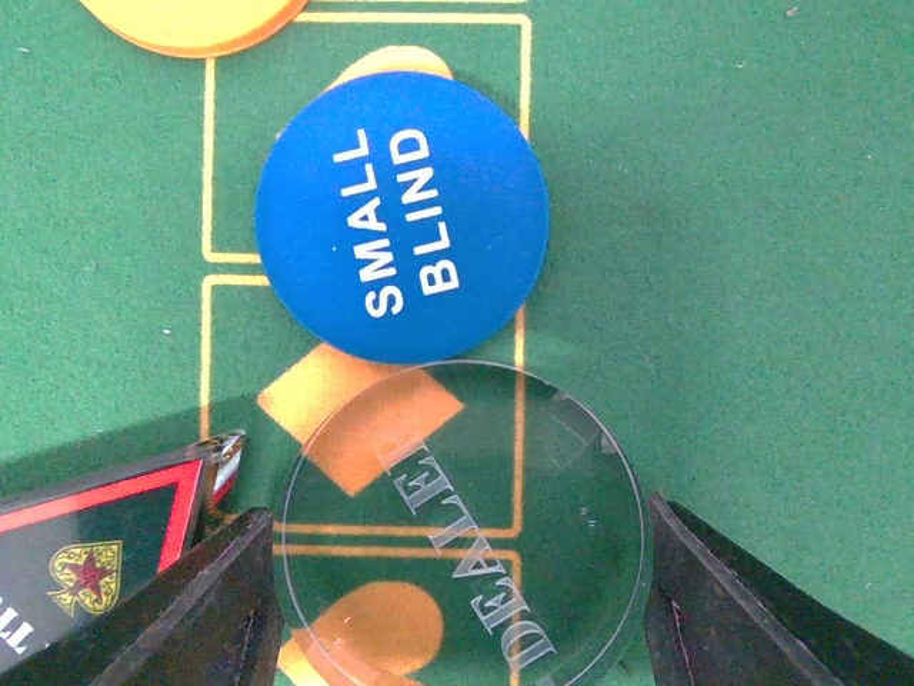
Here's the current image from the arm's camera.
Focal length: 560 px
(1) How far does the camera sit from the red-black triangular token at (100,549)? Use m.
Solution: Roughly 0.09 m from the viewpoint.
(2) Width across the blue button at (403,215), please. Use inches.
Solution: My estimate is 2 in.
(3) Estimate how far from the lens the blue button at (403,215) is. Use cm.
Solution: Depth: 9 cm.
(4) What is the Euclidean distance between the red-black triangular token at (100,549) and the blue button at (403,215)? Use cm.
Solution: The distance is about 7 cm.
